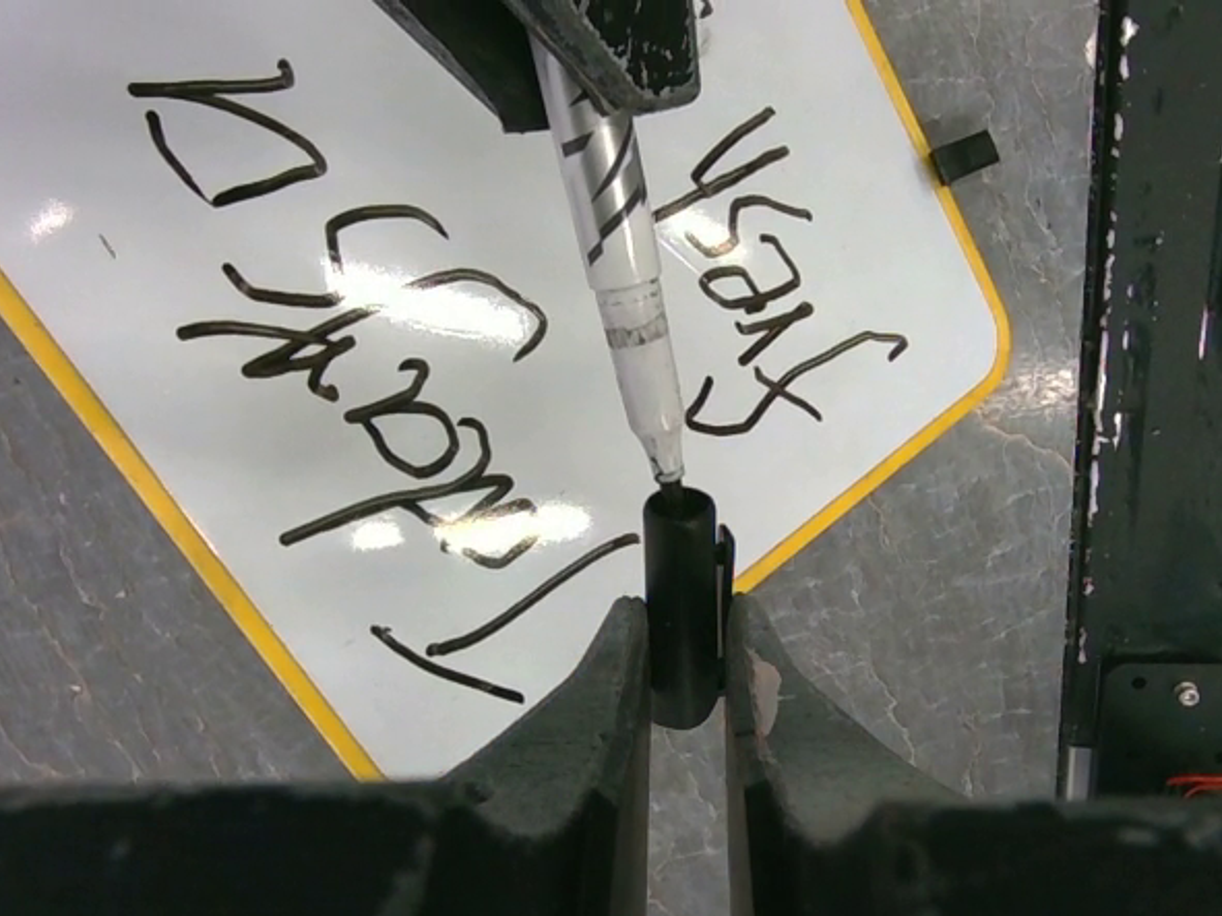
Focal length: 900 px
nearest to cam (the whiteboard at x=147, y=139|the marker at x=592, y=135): The marker
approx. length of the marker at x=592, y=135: 5.3 cm
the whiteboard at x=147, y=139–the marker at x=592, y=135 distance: 17.6 cm
